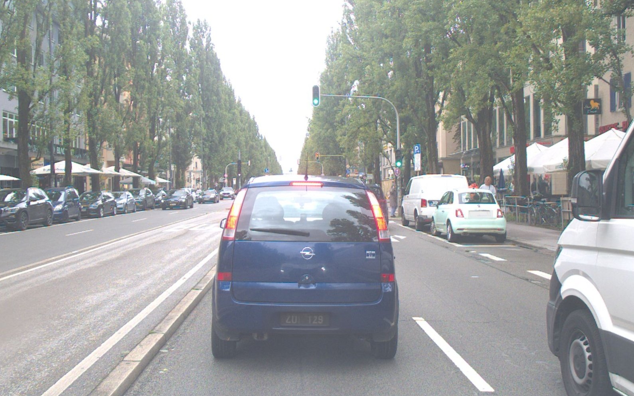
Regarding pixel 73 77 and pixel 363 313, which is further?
pixel 73 77

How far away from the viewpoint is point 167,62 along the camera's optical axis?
243ft

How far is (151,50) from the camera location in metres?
67.1

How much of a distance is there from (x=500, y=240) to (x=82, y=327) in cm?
1419

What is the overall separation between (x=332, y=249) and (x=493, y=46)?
22225mm

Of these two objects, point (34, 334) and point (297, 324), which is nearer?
point (297, 324)

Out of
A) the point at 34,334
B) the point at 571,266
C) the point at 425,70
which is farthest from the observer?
the point at 425,70

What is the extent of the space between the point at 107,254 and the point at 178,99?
211ft

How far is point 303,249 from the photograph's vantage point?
534 centimetres

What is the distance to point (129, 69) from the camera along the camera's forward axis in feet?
221

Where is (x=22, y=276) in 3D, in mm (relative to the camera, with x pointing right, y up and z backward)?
(-4727, -1200, -10305)

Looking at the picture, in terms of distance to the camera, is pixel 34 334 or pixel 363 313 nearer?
pixel 363 313

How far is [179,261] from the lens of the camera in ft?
40.5

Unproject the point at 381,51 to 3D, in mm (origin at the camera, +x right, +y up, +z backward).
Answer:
(5224, 11314, -52003)

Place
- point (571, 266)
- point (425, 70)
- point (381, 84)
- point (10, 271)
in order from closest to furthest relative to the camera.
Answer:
point (571, 266) < point (10, 271) < point (425, 70) < point (381, 84)

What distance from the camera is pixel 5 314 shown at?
7100 mm

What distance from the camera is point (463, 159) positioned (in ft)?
208

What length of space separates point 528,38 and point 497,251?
6807 mm

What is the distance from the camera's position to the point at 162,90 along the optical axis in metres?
74.6

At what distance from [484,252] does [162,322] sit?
34.4ft

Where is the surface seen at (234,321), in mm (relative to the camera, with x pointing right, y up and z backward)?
(-680, -968, -5310)

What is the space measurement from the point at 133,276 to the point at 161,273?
0.56 meters

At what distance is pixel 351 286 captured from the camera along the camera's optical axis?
5343 millimetres
